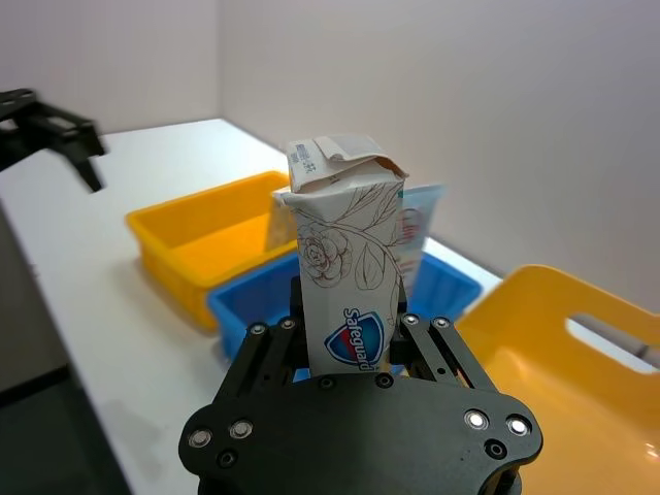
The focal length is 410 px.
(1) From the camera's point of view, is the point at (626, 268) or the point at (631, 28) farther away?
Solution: point at (626, 268)
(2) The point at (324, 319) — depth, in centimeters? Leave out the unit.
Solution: 13.9
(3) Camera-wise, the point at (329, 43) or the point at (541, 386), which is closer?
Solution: point at (541, 386)
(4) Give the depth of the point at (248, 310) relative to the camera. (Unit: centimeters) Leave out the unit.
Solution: 42.5
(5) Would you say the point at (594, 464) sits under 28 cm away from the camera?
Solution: no
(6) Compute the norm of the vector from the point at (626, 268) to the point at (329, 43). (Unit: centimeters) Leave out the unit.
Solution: 51.9
